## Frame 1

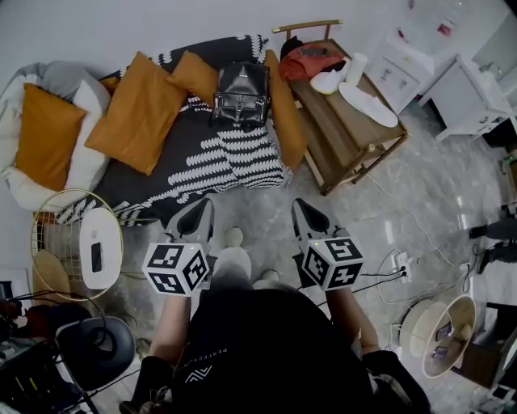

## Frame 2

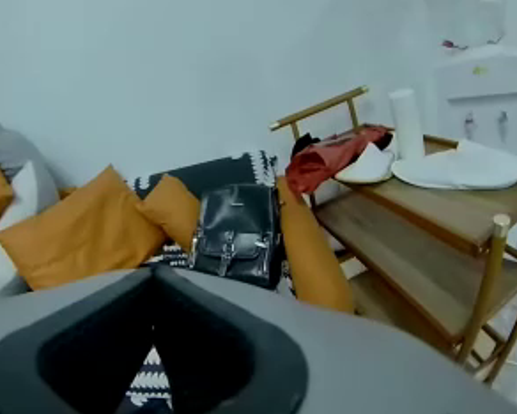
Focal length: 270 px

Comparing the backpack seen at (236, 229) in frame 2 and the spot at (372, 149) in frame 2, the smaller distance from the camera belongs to the spot at (372, 149) in frame 2.
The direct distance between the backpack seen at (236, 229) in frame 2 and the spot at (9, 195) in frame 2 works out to 71.4 centimeters.
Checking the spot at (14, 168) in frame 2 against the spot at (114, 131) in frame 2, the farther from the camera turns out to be the spot at (114, 131) in frame 2.
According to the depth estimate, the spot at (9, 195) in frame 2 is 59.5 centimeters from the camera.
